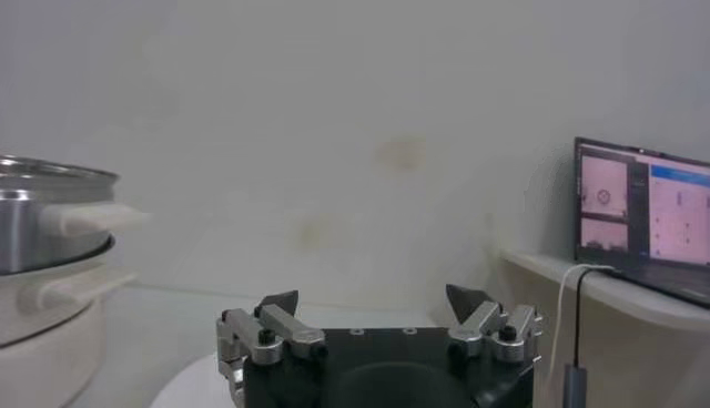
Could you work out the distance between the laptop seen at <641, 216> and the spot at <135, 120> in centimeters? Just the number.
100.2
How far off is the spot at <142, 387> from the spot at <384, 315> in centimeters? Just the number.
43.7
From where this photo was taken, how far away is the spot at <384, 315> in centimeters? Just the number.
72.5
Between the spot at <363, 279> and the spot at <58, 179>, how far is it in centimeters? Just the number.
54.3
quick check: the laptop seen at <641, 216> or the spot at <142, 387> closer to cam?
spot at <142, 387>
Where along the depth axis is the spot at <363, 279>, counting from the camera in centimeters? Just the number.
74.7
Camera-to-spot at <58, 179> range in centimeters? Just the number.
29.9
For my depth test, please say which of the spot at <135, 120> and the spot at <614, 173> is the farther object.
spot at <614, 173>
